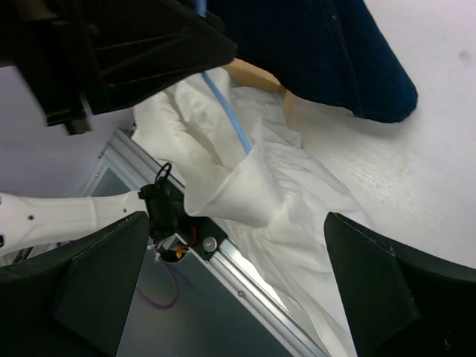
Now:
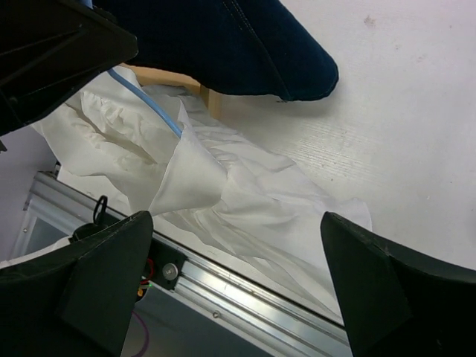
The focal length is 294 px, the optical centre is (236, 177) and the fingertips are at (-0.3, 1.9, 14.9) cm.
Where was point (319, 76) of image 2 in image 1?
[396, 102]
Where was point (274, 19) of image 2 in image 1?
[369, 46]
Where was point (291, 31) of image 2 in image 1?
[381, 59]
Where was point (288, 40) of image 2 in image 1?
[377, 66]
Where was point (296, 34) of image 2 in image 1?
[385, 62]
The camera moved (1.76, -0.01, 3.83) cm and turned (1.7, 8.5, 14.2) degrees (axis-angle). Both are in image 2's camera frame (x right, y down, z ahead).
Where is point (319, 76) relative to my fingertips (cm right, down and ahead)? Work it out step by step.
Same point in image 1: (396, 102)
Lens distortion: small
Without the rotation = (396, 102) rotated by (-1.7, -8.5, -14.2) degrees = (323, 86)
Disparity in y = 86 - 76 = 10 px
Pixels from centre = 86 - 177 = -91 px
Depth = (focal length * move down - pixels from centre * move ahead) / disparity = (294 * (-0.01) - (-91) * 3.83) / 10 = (-2.94 - (-348.53)) / 10 = 345.59 / 10 = 34.6 cm
Right of the camera = (x - centre x) * depth / focal length = (319 - 236) * 34.6 / 294 = 9.8 cm
Down from the camera = (y - centre y) * depth / focal length = (76 - 177) * 34.6 / 294 = -11.9 cm
From the fingertips = (right, down, depth) - fingertips = (9.8, -11.9, 34.6) - (-0.3, 1.9, 14.9) = (10.1, -13.8, 19.7) cm
Between the fingers? no
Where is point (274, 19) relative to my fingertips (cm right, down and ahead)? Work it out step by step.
Same point in image 1: (369, 46)
Lens distortion: small
Without the rotation = (369, 46) rotated by (-1.7, -8.5, -14.2) degrees = (286, 40)
Disparity in y = 40 - 19 = 21 px
Pixels from centre = 40 - 177 = -137 px
Depth = (focal length * move down - pixels from centre * move ahead) / disparity = (294 * (-0.01) - (-137) * 3.83) / 21 = (-2.94 - (-524.71)) / 21 = 521.77 / 21 = 24.8 cm
Right of the camera = (x - centre x) * depth / focal length = (274 - 236) * 24.8 / 294 = 3.2 cm
Down from the camera = (y - centre y) * depth / focal length = (19 - 177) * 24.8 / 294 = -13.3 cm
From the fingertips = (right, down, depth) - fingertips = (3.2, -13.3, 24.8) - (-0.3, 1.9, 14.9) = (3.5, -15.2, 9.9) cm
Between the fingers? no
